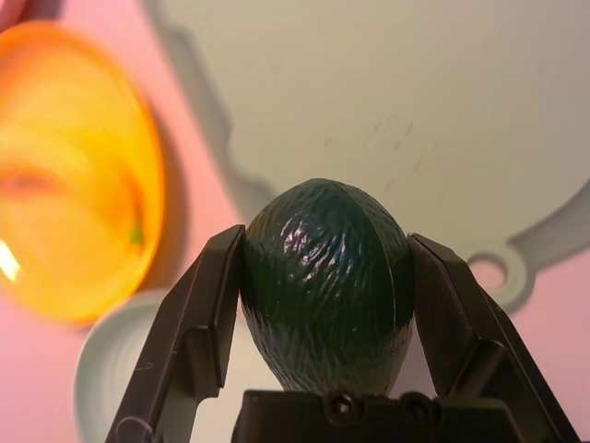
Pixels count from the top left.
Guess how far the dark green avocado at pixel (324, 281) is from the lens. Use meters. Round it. 0.10 meters
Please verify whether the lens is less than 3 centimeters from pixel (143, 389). no
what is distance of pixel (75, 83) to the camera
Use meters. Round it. 0.24 meters
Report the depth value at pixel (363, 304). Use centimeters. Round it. 10 centimeters
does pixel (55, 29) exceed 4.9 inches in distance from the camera yes
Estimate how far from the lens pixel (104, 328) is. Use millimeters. 234 millimeters
